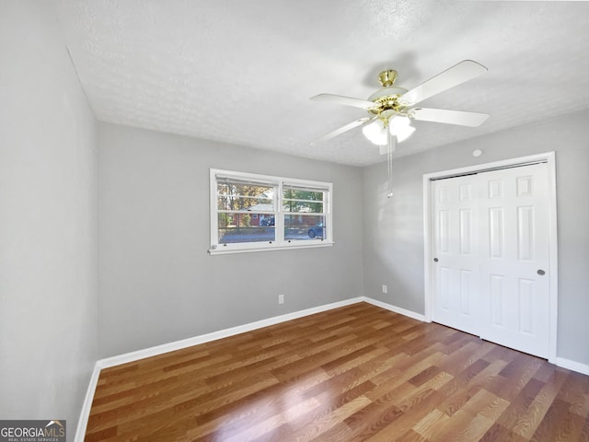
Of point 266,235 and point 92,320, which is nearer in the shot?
point 92,320

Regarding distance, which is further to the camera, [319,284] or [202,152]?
[319,284]

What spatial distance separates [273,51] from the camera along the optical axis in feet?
4.83

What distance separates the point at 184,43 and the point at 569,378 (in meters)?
4.02

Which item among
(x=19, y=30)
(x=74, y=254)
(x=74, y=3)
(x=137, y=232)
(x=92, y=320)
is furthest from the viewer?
(x=137, y=232)

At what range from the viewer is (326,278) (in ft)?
13.1

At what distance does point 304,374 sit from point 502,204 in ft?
9.43

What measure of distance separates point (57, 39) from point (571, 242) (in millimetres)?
4171

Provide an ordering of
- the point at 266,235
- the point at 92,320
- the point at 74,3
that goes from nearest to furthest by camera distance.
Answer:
1. the point at 74,3
2. the point at 92,320
3. the point at 266,235

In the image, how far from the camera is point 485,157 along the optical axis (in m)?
2.90

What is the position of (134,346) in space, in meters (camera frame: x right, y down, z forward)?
(-1.66, 1.31, 2.55)

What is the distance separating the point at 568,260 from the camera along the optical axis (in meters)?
2.37

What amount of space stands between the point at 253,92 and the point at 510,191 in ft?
9.71

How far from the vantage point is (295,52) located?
1.48 meters

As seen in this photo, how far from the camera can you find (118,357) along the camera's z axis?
246cm

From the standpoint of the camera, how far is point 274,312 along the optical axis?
346cm

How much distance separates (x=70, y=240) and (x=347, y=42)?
201cm

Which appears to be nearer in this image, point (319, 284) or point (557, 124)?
point (557, 124)

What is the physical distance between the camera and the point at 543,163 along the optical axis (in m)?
2.54

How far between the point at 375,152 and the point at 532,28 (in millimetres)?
2243

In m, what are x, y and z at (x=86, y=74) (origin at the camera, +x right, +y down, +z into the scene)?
(-1.42, -1.00, 1.67)

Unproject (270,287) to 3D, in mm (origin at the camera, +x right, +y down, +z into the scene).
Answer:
(-341, 934, 3426)

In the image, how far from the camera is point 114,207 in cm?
246
